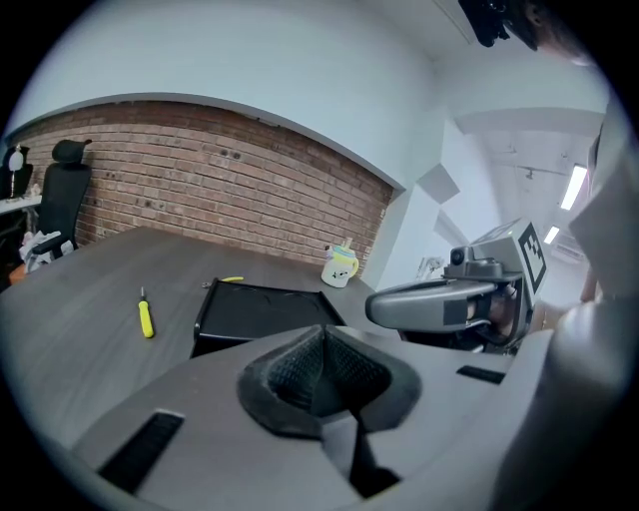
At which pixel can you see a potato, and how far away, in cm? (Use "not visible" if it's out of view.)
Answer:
not visible
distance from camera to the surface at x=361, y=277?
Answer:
Approximately 118.8 centimeters.
